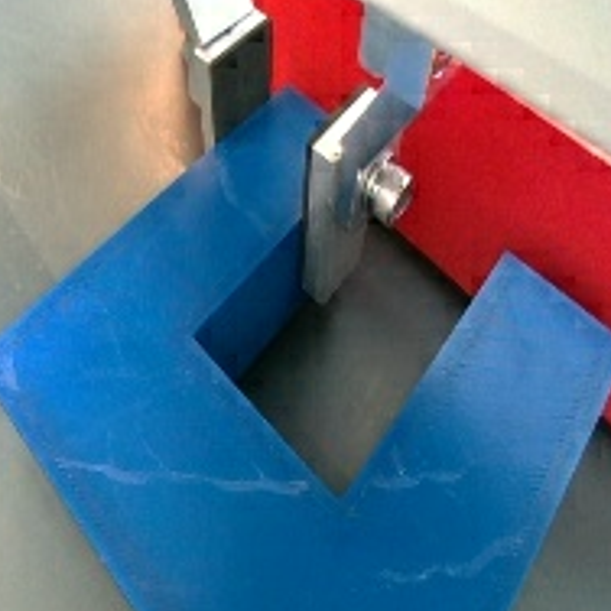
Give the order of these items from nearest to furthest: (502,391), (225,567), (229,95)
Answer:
(225,567), (502,391), (229,95)

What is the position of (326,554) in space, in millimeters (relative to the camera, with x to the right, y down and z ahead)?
(4, 33, 89)

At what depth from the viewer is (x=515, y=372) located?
11.1cm

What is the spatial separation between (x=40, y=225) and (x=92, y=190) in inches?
0.79

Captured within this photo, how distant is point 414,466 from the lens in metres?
0.100

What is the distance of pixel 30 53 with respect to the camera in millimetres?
203

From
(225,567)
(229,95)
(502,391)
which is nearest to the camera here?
(225,567)

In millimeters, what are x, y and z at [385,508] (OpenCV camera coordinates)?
(15, 28, 95)

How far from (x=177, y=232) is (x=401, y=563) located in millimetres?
75

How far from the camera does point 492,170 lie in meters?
0.138

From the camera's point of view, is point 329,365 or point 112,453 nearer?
point 112,453

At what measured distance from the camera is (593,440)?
0.149 m

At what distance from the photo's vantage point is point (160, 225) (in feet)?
0.403

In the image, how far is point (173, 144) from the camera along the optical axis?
18.6 cm

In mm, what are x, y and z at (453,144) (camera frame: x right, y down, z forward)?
(40, -33, 143)

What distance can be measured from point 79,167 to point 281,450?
0.409 ft

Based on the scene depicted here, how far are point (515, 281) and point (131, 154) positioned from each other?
13.2 cm

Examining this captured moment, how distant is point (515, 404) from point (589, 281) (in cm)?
4.2

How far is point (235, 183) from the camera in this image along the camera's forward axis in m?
0.132

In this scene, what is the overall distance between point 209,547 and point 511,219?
101 millimetres

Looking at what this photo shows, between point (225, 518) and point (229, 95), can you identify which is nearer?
point (225, 518)

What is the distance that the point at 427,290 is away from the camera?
167 millimetres

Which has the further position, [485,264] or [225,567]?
[485,264]
